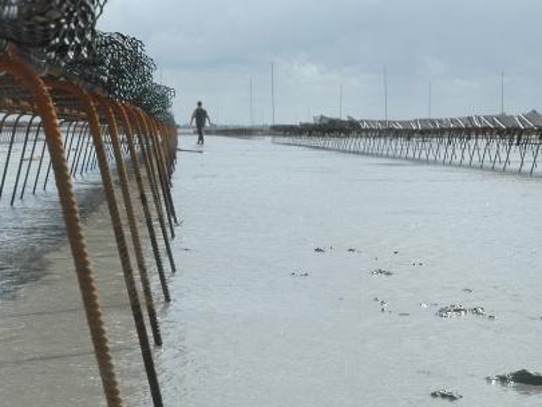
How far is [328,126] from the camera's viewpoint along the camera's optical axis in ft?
198

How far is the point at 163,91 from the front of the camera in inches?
621

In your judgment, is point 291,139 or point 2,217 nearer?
point 2,217

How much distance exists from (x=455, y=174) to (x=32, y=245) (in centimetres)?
1598

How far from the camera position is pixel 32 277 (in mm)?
6968

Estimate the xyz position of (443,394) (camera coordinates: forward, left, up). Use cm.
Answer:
(417, -70, -77)

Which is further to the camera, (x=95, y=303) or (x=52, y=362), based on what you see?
(x=52, y=362)

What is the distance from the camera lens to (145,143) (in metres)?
9.44

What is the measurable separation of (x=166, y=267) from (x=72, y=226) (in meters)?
4.92

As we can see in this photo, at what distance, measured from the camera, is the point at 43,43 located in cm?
282

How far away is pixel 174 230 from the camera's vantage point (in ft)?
33.5

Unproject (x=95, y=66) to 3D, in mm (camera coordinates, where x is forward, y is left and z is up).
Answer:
(4173, 730, 572)

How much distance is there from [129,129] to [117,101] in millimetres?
1178

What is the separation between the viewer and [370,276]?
7.35 meters

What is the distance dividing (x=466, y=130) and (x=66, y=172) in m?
31.4

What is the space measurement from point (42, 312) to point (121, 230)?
1692 mm

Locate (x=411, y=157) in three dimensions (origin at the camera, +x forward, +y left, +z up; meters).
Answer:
(36.70, -5.05, 1.67)

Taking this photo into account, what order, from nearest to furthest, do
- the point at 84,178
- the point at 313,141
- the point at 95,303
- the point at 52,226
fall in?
the point at 95,303 → the point at 52,226 → the point at 84,178 → the point at 313,141

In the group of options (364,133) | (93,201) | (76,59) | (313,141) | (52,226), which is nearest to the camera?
(76,59)

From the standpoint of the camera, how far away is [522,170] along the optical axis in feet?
85.9

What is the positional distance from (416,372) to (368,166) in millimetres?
22941

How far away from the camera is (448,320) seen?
224 inches

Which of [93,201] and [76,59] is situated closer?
[76,59]
